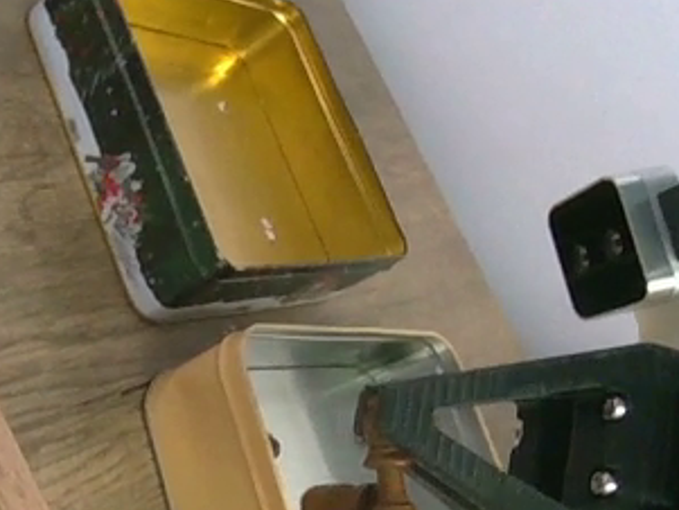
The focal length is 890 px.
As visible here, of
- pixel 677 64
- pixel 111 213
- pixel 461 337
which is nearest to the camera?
pixel 111 213

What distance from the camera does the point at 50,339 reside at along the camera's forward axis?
0.338 m

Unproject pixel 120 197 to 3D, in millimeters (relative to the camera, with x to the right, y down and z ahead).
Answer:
(-97, -26, 384)

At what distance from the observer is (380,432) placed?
251 mm

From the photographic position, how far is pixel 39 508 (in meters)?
0.270

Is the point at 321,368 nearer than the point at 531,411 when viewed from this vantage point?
No

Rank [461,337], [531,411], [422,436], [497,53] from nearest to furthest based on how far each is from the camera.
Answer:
[422,436] → [531,411] → [461,337] → [497,53]

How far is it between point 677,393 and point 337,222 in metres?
0.293

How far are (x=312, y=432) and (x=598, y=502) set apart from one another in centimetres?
21.9

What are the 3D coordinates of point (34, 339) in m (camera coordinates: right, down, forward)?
(-0.119, 0.033, 0.331)

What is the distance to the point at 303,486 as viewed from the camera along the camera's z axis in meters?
0.423

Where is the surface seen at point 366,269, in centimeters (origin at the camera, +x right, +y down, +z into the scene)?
(1.3, 0.8, 48.1)

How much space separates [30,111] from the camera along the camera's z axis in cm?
38.7

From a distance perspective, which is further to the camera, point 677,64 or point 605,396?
point 677,64

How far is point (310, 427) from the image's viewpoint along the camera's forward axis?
0.447 metres

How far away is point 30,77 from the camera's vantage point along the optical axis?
39.8cm

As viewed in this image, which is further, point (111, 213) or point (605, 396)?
point (111, 213)

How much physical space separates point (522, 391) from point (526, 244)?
51.7cm

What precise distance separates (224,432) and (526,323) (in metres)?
0.469

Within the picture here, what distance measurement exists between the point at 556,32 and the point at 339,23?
0.169 m

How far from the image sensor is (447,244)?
698mm

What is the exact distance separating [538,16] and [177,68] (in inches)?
13.85

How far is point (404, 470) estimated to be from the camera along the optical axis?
25.3 cm
